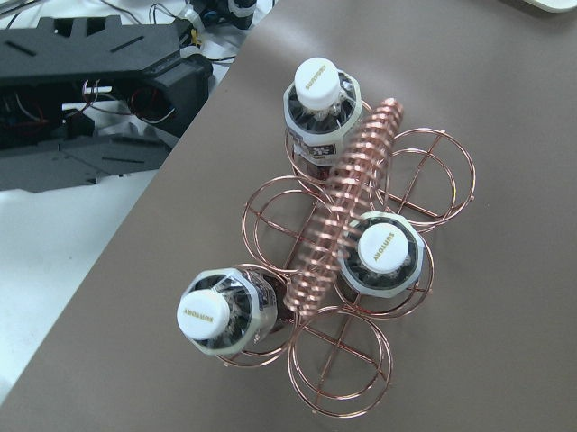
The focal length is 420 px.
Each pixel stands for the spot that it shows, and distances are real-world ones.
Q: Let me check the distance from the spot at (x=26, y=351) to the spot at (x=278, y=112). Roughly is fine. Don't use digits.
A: Four hundred eighty millimetres
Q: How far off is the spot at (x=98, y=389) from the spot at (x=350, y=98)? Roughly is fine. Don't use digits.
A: Four hundred twenty millimetres
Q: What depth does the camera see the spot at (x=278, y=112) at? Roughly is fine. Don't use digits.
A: Five hundred five millimetres
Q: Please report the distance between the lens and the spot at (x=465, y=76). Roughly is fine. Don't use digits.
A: Four hundred ninety millimetres
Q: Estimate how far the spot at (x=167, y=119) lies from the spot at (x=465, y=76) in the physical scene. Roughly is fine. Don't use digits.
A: Three hundred seventy-nine millimetres
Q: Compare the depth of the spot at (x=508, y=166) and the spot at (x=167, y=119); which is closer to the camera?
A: The spot at (x=508, y=166)
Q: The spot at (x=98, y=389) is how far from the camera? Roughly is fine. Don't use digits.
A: Four hundred seventy-six millimetres
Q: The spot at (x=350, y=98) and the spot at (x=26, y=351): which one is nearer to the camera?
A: The spot at (x=350, y=98)
